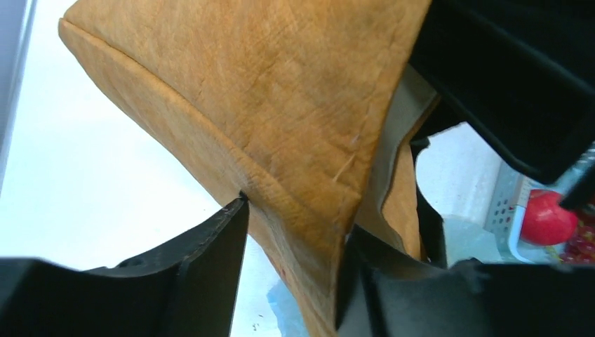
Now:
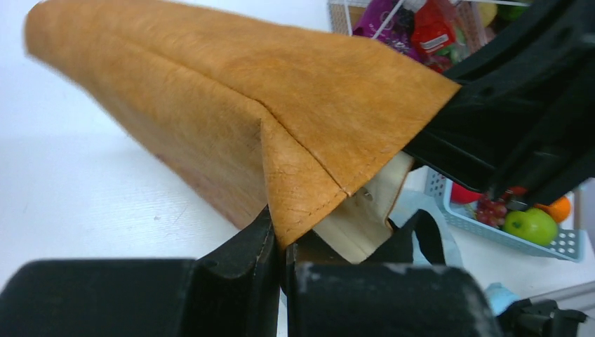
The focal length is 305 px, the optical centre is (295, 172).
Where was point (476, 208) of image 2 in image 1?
[562, 251]
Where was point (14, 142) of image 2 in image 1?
[35, 142]
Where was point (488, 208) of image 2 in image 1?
[582, 254]
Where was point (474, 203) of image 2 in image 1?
[561, 245]
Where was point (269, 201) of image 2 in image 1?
moved
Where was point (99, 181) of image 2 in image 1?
[105, 186]
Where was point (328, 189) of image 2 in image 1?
moved
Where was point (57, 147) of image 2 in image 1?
[71, 148]
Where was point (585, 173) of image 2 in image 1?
moved
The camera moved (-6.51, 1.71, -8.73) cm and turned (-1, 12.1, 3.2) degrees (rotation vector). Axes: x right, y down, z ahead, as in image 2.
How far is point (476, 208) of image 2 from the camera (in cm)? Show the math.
In image 1: (562, 251)
Lens distortion: small
Without the rotation = (562, 251) rotated by (1, -12.1, -3.2) degrees = (467, 224)
Disparity in y = 224 - 208 = 16 px
Pixels from centre = 224 - 172 = 52 px
Depth = (focal length * move down - pixels from centre * move ahead) / disparity = (305 * 1.71 - 52 * (-8.73)) / 16 = (521.55 - (-453.96)) / 16 = 975.51 / 16 = 61.0 cm
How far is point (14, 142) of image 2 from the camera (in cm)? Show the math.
In image 1: (35, 142)
Lens distortion: small
Without the rotation = (35, 142) rotated by (1, -12.1, -3.2) degrees = (-106, 149)
Disparity in x = -106 - 14 = -120 px
Pixels from centre = -106 - 295 = -401 px
Depth = (focal length * move right - pixels from centre * move ahead) / disparity = (305 * (-6.51) - (-401) * (-8.73)) / (-120) = (-1985.55 - 3500.73) / (-120) = -5486.28 / (-120) = 45.7 cm
